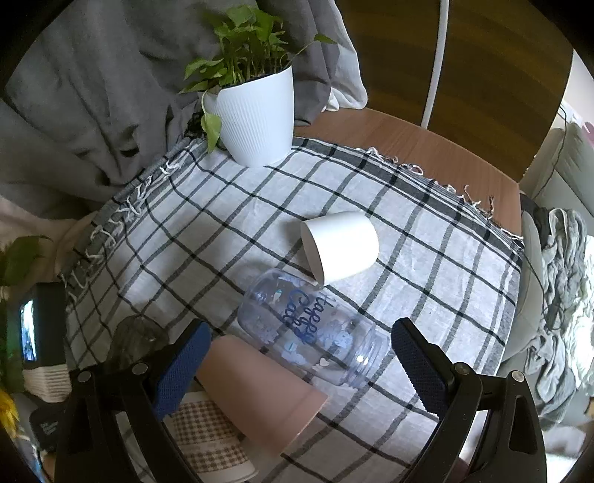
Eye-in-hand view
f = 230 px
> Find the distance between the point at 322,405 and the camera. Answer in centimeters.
approximately 14.5 cm
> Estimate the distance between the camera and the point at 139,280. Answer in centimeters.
approximately 27.3 cm
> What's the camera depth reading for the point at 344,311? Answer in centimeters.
approximately 17.8 cm
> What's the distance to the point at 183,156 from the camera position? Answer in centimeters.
approximately 37.1 cm
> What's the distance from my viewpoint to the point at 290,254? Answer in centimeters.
approximately 27.1 cm
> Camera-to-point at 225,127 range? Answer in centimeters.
approximately 27.3 cm
